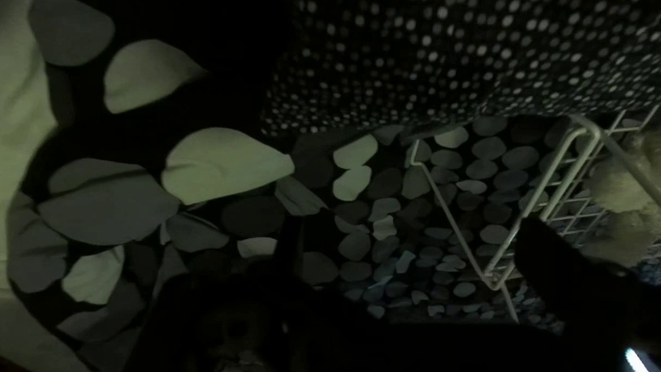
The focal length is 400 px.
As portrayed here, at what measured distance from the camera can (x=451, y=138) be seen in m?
0.505

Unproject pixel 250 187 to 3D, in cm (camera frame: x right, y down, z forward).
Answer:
(-7.5, 0.2, 37.6)

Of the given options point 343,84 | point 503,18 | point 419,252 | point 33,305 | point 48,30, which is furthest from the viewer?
point 419,252

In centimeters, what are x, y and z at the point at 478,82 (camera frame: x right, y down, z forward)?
(7.8, -5.5, 20.9)

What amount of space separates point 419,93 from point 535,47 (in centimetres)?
5.9

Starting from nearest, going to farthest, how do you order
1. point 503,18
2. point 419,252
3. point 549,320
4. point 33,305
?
point 503,18, point 33,305, point 419,252, point 549,320

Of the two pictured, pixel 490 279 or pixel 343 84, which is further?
pixel 490 279

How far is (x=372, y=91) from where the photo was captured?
21.3cm

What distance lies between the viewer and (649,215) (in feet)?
1.103

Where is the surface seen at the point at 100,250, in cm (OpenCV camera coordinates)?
(-22.4, 6.3, 39.0)

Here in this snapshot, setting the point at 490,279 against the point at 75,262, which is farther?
the point at 490,279

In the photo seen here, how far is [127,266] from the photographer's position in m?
0.466

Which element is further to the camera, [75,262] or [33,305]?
[33,305]

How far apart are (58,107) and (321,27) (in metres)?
0.287

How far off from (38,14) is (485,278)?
47.7 centimetres

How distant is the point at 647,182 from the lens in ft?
0.840

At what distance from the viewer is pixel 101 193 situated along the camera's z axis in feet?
1.126

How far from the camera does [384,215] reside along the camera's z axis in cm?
57.3

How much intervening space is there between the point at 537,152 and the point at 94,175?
0.503m

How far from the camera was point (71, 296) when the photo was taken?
427 millimetres

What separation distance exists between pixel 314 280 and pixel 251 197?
0.205 meters

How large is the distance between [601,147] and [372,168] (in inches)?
9.61

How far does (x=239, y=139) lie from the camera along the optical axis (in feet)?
1.053
